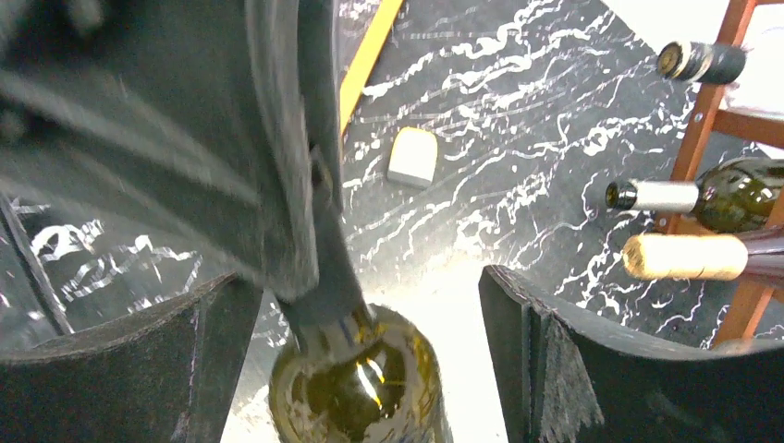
Operator: With one ping from a sonar on the camera, would it pick up the echo off the wine bottle at pixel <355, 382> before the one off the small pale block at pixel <415, 148>?
A. no B. yes
Robot: B
Operator: Ranking the objects by how close they appear to the image's bottom edge, closest first, does the wine bottle at pixel <355, 382> rank above the small pale block at pixel <415, 148>?
A. yes B. no
Robot: A
Operator: Would the wooden wine rack at pixel <753, 128> get closer to the centre if the camera's view shifted left?
A. yes B. no
Robot: B
